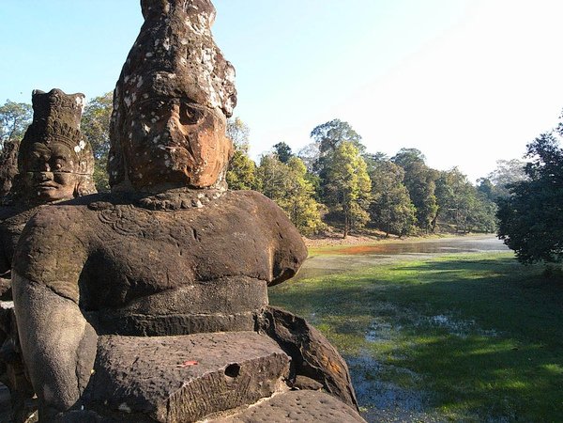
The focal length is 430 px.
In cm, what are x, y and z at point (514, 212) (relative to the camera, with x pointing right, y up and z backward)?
(863, -5, -1599)

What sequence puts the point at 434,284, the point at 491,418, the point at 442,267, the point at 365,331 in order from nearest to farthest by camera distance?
the point at 491,418 → the point at 365,331 → the point at 434,284 → the point at 442,267

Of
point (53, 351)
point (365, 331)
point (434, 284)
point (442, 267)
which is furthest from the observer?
point (442, 267)

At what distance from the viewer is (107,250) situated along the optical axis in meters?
1.81

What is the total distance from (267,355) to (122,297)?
0.65m

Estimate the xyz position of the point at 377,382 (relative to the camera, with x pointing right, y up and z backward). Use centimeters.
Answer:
(145, -256, -650)

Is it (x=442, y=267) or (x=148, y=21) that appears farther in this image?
(x=442, y=267)

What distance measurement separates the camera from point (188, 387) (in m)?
1.43

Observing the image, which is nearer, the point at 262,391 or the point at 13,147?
the point at 262,391

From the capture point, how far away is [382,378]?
261 inches

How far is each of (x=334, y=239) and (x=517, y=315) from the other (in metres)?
27.9

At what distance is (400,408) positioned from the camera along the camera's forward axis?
18.6 feet

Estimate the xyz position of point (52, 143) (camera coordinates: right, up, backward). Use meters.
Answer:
(-2.37, 0.70, -4.46)

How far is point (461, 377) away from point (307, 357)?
18.2 feet

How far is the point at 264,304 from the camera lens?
2.17 meters

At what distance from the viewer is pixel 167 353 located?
5.31 ft

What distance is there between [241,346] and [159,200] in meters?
0.76

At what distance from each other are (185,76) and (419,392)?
223 inches

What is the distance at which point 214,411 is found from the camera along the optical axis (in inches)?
61.0

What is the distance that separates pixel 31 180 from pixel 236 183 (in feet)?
60.2

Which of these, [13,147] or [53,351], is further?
[13,147]

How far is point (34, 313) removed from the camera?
1.65 metres

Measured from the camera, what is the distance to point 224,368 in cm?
156
